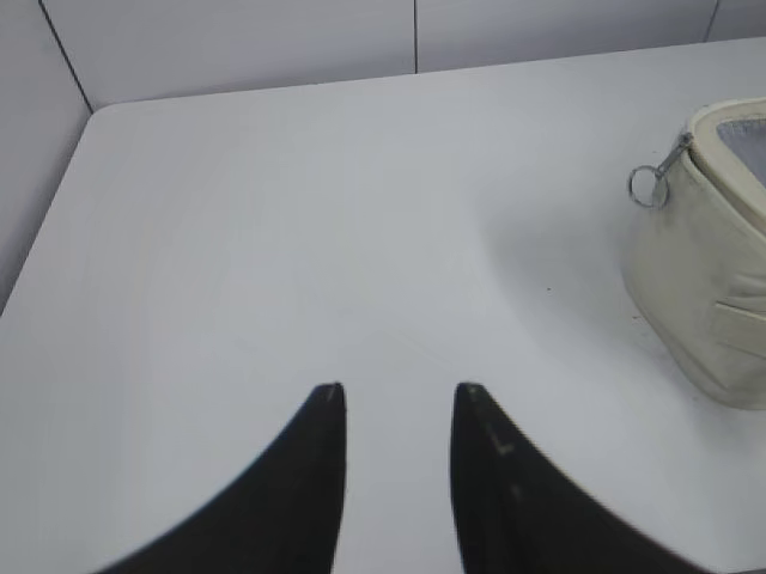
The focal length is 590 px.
- Along the direction of approach, how far does the bag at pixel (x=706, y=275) lie ahead of the tips? Round it.
- 23 cm
- In which direction and by how much should the end effector translate sideways to align with the bag? Round it.
- 19 cm to the right
